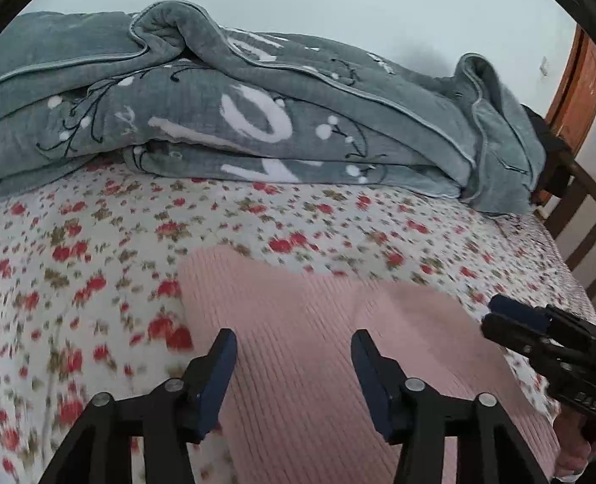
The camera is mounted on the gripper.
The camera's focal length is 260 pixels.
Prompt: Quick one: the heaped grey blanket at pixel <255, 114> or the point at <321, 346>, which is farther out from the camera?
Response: The heaped grey blanket at pixel <255, 114>.

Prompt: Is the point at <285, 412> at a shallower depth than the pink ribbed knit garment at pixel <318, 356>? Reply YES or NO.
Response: YES.

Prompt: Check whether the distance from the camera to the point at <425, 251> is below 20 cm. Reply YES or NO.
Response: NO.

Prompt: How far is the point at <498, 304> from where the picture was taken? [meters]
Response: Depth: 0.157 m.

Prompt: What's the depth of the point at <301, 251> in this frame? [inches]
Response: It's about 10.3 in away.

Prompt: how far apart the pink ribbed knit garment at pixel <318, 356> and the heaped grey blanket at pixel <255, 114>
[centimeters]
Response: I get 27.0 cm.

